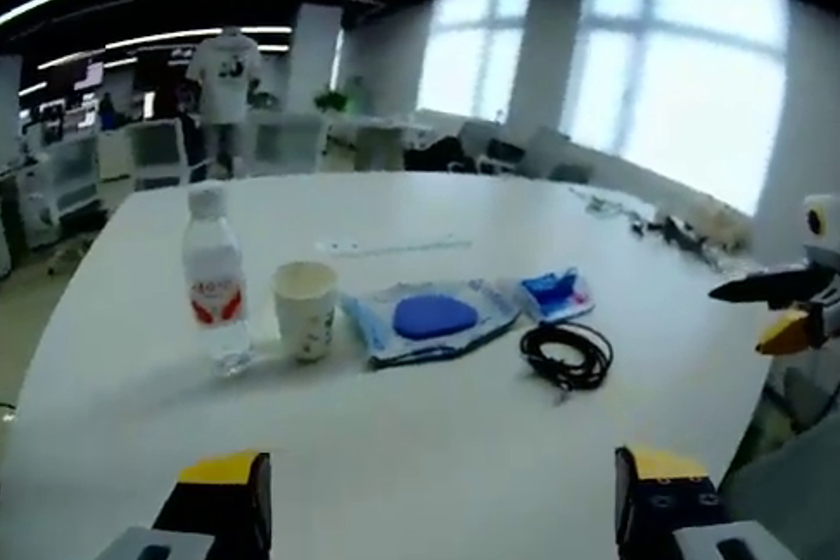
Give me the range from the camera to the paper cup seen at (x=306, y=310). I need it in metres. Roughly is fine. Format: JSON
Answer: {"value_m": 0.31}
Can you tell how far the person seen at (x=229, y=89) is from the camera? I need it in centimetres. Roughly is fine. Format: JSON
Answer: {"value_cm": 191}
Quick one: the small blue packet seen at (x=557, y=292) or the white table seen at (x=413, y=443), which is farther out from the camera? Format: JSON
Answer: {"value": "small blue packet"}
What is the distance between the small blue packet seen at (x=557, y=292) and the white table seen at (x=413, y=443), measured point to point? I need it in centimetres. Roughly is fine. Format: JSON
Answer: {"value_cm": 34}
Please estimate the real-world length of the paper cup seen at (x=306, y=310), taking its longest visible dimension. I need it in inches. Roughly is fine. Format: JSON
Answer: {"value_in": 4}
